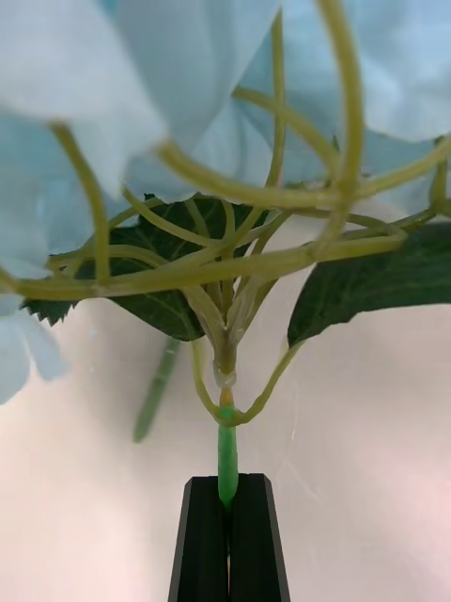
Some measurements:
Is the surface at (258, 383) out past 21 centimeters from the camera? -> No
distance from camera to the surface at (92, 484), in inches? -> 6.8 inches, roughly.
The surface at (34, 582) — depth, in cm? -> It's 19.3 centimeters away.
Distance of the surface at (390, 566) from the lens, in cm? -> The camera is 13.8 centimeters from the surface at (390, 566).
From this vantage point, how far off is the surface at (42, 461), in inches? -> Its depth is about 7.1 inches.
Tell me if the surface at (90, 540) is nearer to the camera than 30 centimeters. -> Yes
